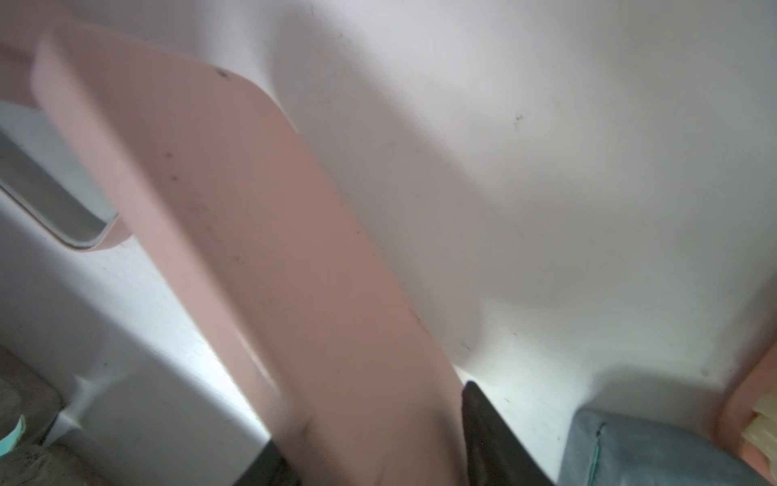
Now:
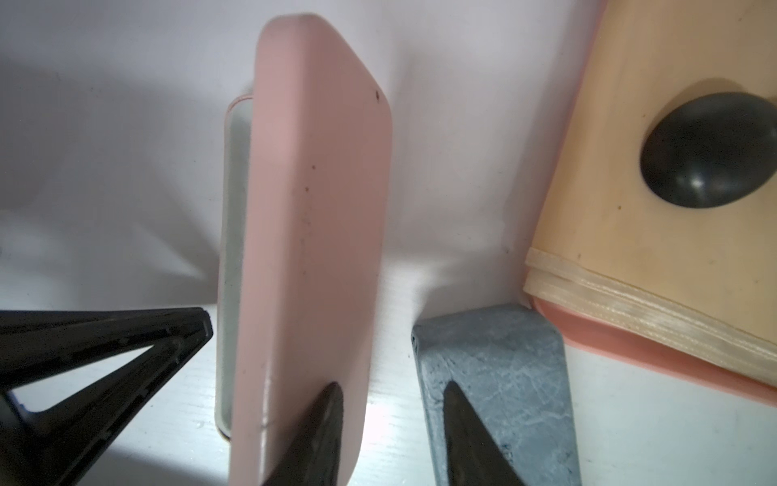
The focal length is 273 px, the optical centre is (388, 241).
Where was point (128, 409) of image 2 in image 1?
moved
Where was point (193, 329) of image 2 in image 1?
moved
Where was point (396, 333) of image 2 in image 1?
[556, 413]
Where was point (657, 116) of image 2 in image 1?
out of view
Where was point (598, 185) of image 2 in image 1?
out of view
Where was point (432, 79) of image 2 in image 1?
[699, 167]
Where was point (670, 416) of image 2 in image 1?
out of view
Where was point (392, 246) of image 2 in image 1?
[589, 323]
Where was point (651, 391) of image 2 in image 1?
out of view
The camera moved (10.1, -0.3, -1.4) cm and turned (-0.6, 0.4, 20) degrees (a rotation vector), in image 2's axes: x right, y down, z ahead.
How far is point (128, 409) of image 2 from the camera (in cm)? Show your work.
Match in image 1: it moved, so can't triangulate
Depth ≈ 10.8 cm
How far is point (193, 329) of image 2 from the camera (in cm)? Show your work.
Match in image 1: it moved, so can't triangulate
Depth ≈ 12.5 cm
